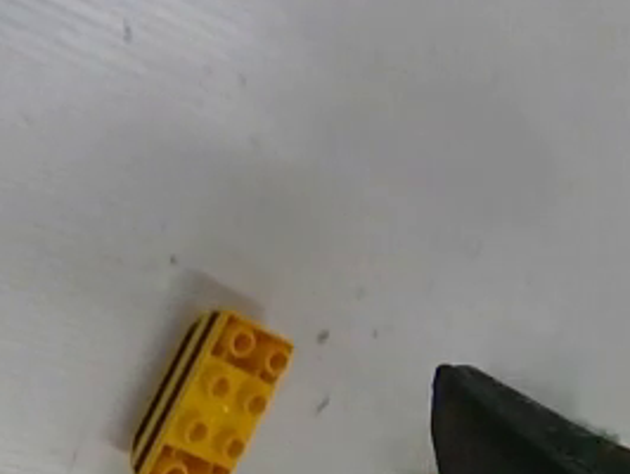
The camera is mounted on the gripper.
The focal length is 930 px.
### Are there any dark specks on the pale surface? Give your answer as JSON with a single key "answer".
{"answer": "yes"}

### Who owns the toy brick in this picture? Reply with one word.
Unknown

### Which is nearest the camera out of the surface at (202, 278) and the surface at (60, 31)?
the surface at (60, 31)

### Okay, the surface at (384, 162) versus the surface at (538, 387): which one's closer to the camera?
the surface at (384, 162)

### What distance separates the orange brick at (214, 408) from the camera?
around 29.6 centimetres

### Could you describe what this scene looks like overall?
A yellow-orange toy brick with dark stripes along its side rests on a pale, slightly marked surface, near the bottom left of the view. A dark shape pokes in at the lower right, and the rest of the surface is mostly bare apart from a few small dark specks.

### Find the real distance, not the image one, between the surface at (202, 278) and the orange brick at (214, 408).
around 4.3 centimetres

